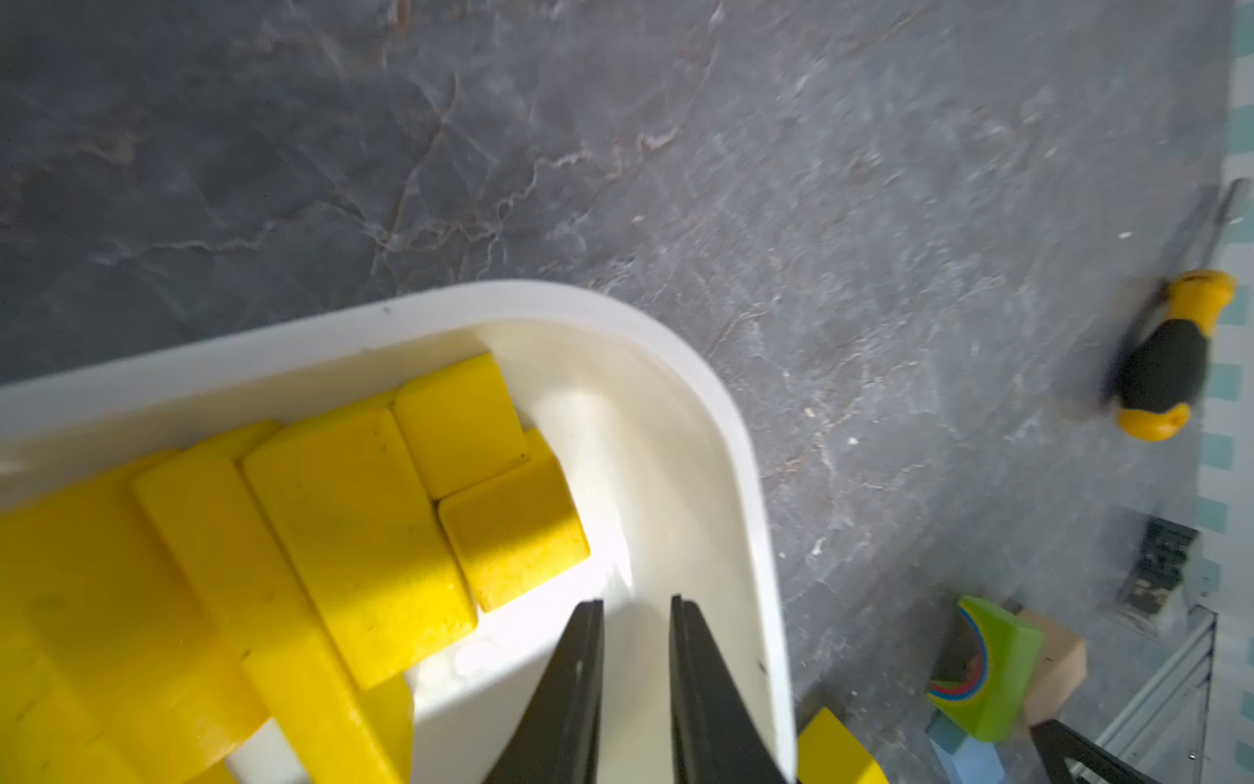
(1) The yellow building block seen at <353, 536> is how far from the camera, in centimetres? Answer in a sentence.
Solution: The distance between the lens and the yellow building block seen at <353, 536> is 9.6 centimetres.
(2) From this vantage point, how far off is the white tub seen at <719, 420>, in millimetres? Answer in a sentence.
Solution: The range from the camera to the white tub seen at <719, 420> is 88 millimetres.
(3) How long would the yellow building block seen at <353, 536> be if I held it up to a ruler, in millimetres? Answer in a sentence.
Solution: In the real world, the longest dimension of the yellow building block seen at <353, 536> is about 59 millimetres.
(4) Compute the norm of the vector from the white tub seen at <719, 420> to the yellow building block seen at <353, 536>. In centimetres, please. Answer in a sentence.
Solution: The real-world distance between the white tub seen at <719, 420> and the yellow building block seen at <353, 536> is approximately 8.3 centimetres.
